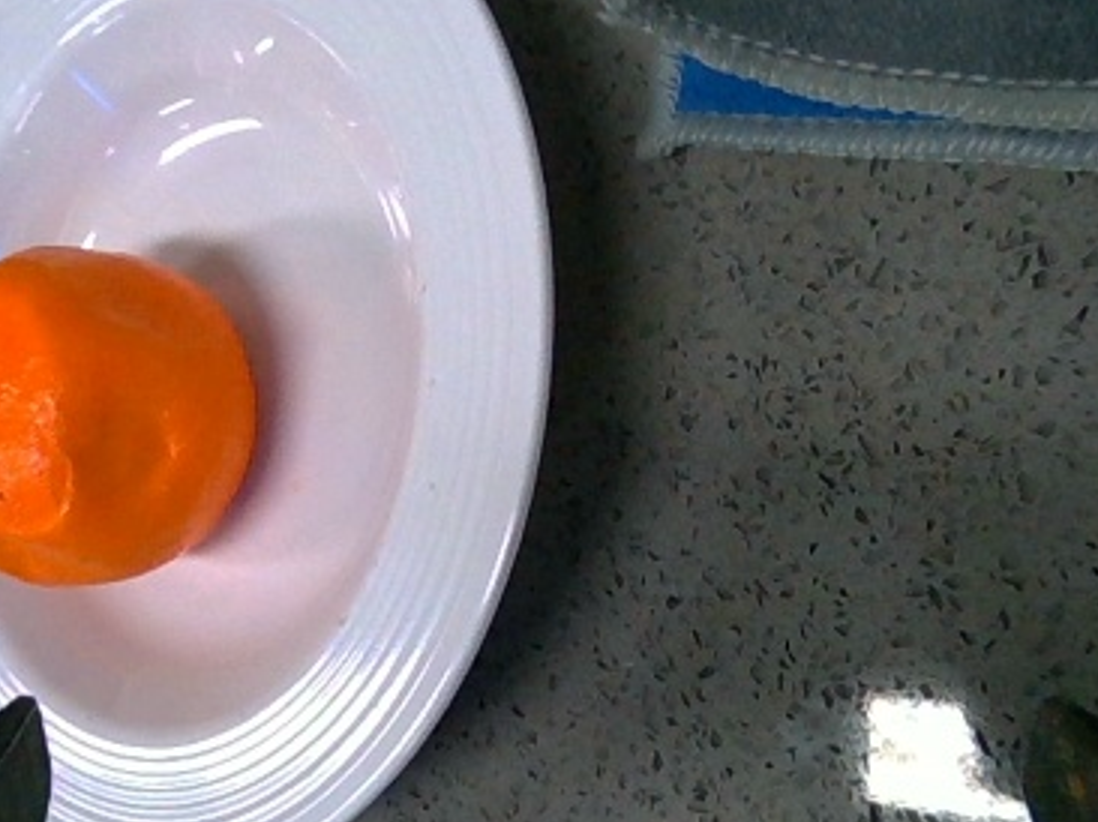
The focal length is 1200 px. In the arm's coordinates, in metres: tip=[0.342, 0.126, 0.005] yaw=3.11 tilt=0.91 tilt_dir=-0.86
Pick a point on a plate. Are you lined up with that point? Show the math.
Plate: at (229, 70)
Going straight down, the gripper lands at: (927, 670)
Gap right in the picture: about -0.140 m
Gap up in the picture: about 0.126 m
Picture right, in the arm's axes = (cos(yaw), sin(yaw)) = (cos(3.11), sin(3.11)) = (-1.000, 0.032)
Picture up, in the arm's axes = (-sin(yaw), cos(yaw)) = (-0.032, -1.000)
Move = gap right * picture right + gap up * picture up = -0.140 * (-1.000, 0.032) + 0.126 * (-0.032, -1.000) = (0.136, -0.130) m
New position = tip + move = (0.342, 0.126) + (0.136, -0.130) = (0.478, -0.004) m
Length of the move = sqrt(0.136^2 + (-0.130)^2) = 0.188 m
Lined up (within 0.02 m)? 0.188 >= 0.02, so no
